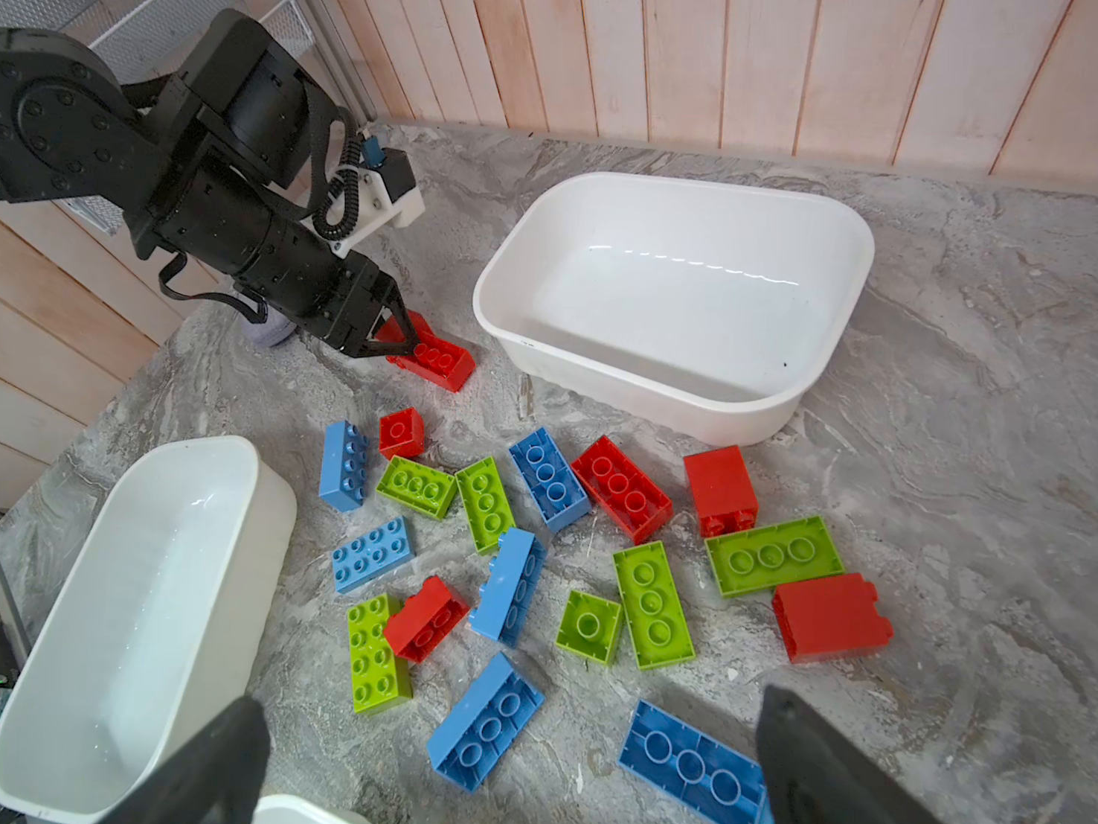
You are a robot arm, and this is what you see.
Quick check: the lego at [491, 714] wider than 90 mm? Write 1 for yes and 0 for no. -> 0
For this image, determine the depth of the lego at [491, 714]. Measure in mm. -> 277 mm
